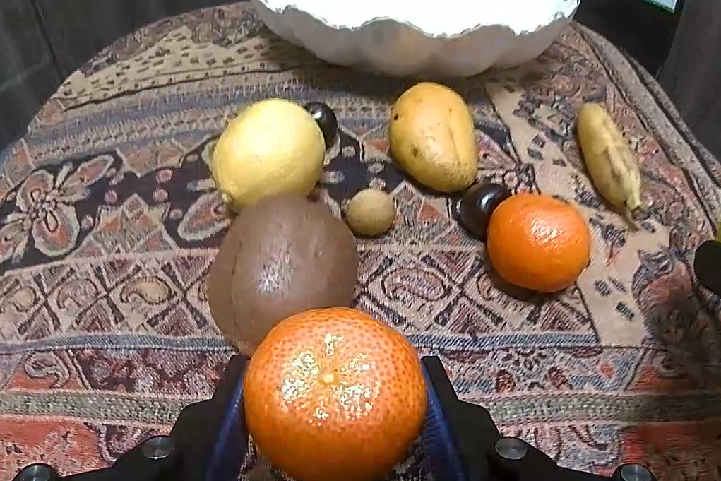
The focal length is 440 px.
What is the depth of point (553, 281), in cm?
16.4
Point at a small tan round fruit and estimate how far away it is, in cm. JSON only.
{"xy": [372, 211], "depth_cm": 20.2}
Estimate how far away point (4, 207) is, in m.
0.245
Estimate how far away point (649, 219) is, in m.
0.206
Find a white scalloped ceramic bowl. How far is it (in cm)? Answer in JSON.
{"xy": [411, 7], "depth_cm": 38.9}
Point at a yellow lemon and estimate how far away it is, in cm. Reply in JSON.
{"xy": [270, 150], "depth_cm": 19.2}
